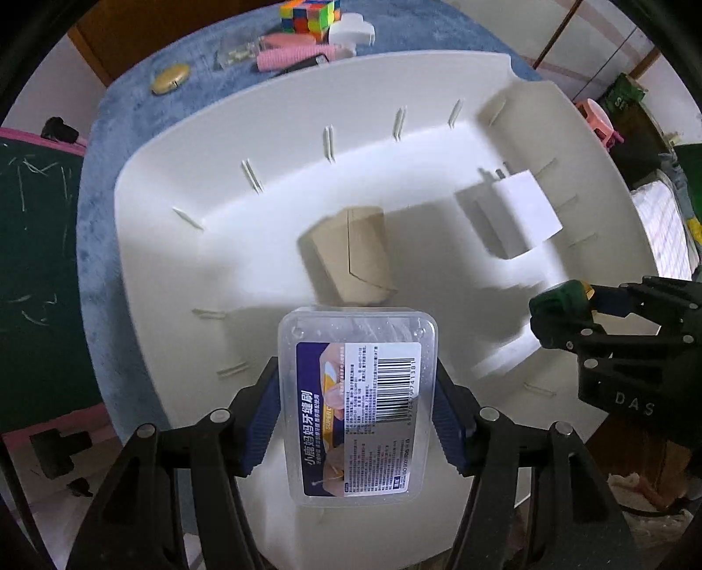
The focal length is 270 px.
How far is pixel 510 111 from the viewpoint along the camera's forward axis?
0.176 meters

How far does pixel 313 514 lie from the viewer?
0.400ft

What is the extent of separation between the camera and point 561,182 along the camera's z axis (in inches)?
6.69

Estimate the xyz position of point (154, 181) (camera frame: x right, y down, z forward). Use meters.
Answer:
(-0.111, -0.063, 0.112)

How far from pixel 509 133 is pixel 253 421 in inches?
11.53

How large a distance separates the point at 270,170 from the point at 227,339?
4.66 inches

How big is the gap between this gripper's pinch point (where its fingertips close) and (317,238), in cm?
7.5

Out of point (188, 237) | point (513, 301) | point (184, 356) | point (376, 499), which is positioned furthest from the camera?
point (513, 301)

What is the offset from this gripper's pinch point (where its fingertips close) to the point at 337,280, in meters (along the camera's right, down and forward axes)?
(-0.008, -0.042, 0.021)

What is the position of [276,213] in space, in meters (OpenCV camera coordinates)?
(-0.053, -0.056, 0.179)

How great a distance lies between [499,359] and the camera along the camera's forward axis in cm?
17.3

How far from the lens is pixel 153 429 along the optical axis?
61mm

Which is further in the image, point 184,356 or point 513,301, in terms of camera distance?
point 513,301

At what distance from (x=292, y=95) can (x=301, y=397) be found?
5.75 inches

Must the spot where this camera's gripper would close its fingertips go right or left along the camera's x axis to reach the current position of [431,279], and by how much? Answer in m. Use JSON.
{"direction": "right", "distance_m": 0.054}

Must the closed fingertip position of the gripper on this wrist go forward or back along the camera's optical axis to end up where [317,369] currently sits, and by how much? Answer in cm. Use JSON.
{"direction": "back", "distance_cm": 4.2}

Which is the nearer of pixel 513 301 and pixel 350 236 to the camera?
pixel 350 236

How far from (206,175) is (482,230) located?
0.197 meters

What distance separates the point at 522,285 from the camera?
0.597 ft

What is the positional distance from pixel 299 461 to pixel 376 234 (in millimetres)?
124

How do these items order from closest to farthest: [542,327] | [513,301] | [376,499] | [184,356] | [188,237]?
[376,499] < [184,356] < [542,327] < [188,237] < [513,301]

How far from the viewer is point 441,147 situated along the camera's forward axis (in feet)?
0.637

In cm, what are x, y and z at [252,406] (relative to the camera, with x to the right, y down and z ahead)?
(-3.3, 3.8, 8.0)

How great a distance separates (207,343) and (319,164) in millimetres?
146

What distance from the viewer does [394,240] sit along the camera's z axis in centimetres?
18.1

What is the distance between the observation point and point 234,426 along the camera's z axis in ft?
0.231

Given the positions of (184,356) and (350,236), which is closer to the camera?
(184,356)
